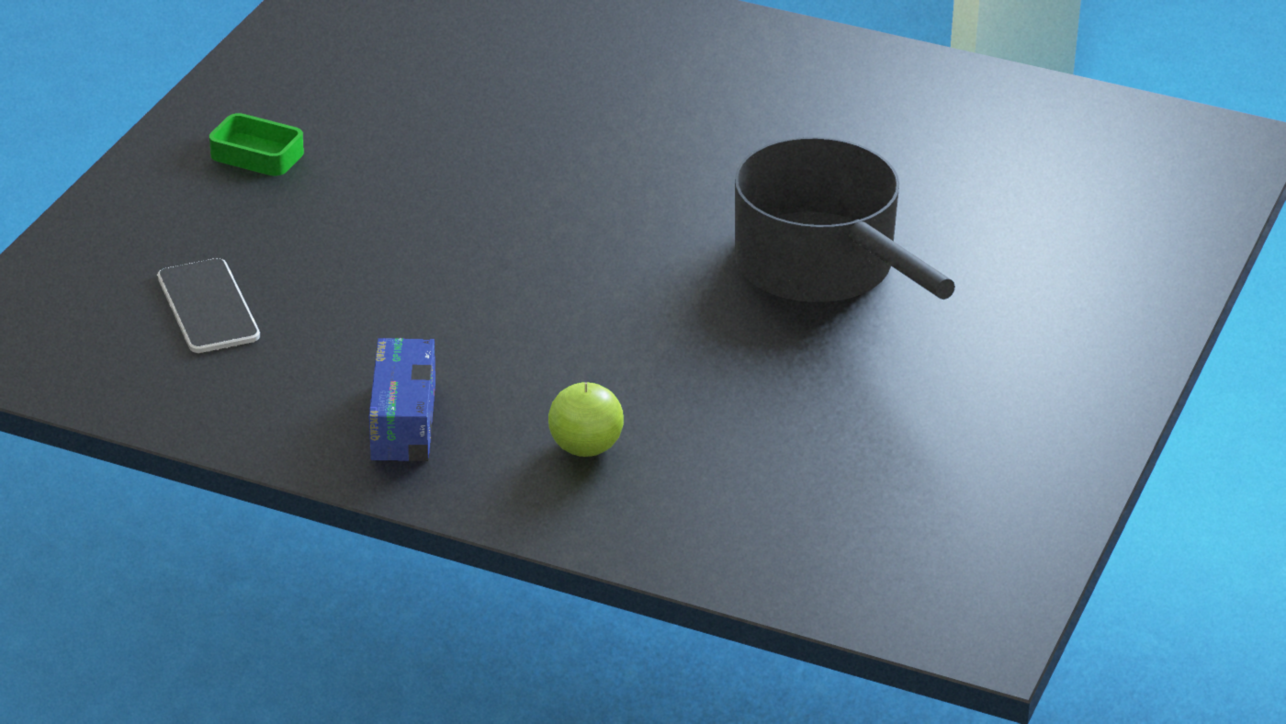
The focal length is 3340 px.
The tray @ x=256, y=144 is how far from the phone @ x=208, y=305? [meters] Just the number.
0.31
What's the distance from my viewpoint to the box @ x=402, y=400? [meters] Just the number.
3.21
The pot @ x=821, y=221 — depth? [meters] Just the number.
3.56
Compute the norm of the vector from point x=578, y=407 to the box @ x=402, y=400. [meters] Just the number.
0.17
